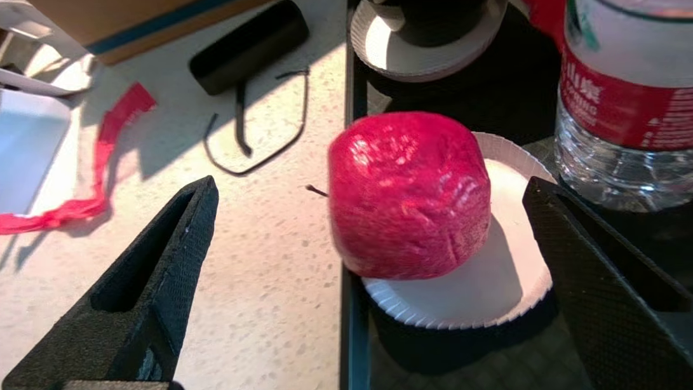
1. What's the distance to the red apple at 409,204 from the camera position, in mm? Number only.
157
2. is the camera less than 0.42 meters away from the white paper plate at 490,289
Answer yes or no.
yes
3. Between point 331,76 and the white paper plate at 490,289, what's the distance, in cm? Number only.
20
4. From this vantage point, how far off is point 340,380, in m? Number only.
0.23
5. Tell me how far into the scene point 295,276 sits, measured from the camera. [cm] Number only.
27
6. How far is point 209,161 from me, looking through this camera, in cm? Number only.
34
